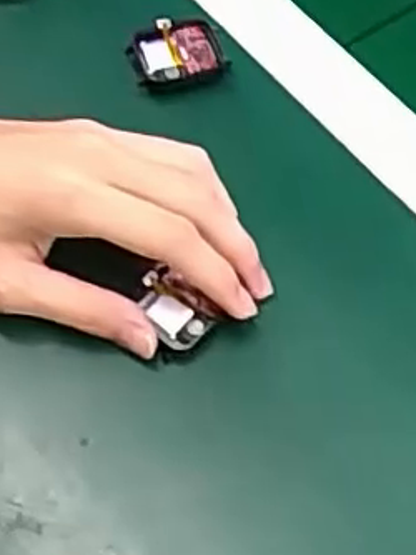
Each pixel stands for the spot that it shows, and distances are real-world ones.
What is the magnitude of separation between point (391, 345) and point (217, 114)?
0.144 metres

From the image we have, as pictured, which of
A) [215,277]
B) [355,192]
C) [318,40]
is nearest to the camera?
[215,277]

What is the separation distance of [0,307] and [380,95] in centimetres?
23.1

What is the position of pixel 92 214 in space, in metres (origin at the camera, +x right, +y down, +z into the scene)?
(-0.046, -0.025, 0.420)

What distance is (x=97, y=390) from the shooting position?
1.469ft

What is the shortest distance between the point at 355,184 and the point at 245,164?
54 millimetres

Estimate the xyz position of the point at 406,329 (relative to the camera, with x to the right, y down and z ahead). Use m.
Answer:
(0.090, 0.023, 0.474)

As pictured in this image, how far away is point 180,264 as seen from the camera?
0.430 m

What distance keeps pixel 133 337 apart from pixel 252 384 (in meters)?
0.057

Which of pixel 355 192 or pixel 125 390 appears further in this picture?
pixel 355 192

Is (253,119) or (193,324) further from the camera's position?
(253,119)

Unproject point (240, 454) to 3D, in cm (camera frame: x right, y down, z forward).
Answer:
(1.4, 7.5, 44.7)

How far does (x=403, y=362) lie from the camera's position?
1.539 ft

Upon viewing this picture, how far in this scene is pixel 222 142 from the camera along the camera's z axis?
509 millimetres

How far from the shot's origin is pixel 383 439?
45.6cm

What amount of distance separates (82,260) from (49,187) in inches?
1.74

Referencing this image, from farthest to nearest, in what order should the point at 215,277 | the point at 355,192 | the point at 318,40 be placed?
the point at 318,40, the point at 355,192, the point at 215,277

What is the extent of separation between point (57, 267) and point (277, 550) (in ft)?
0.489

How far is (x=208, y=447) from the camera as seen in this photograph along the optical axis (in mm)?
445

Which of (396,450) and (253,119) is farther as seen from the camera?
(253,119)

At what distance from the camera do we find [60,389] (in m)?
0.447

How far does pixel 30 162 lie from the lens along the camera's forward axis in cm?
42.9

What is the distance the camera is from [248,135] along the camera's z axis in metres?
0.510
